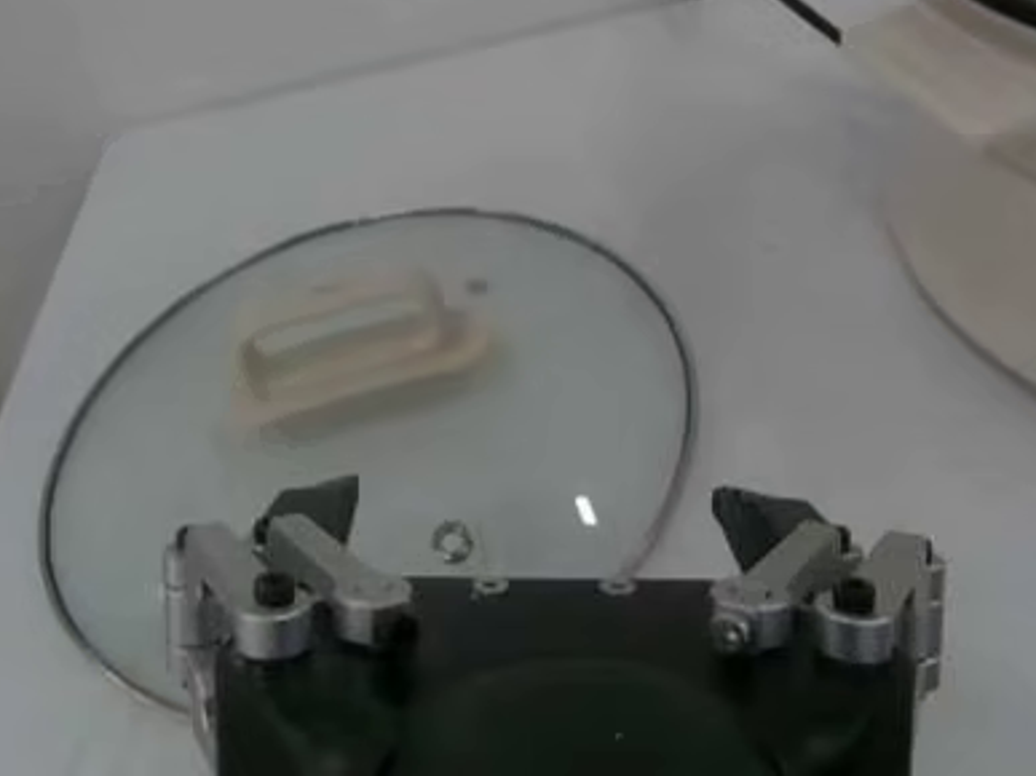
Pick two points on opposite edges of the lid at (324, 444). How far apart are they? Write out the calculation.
Actual size ≈ 28.3 cm
Endpoints: (40, 526), (681, 342)
Size in pixels = √((681 − 40)² + (526 − 342)²) = 667 px
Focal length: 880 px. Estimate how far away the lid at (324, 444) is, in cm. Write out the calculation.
Depth = focal length × actual size ÷ size in pixels = 880 × 28.3 ÷ 667 = 37.3 cm
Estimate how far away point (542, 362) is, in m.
0.39
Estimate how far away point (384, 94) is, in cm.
62.4
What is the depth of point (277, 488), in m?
0.36
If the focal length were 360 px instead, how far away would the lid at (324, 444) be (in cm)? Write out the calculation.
Depth = focal length × actual size ÷ size in pixels = 360 × 28.3 ÷ 667 = 15.3 cm
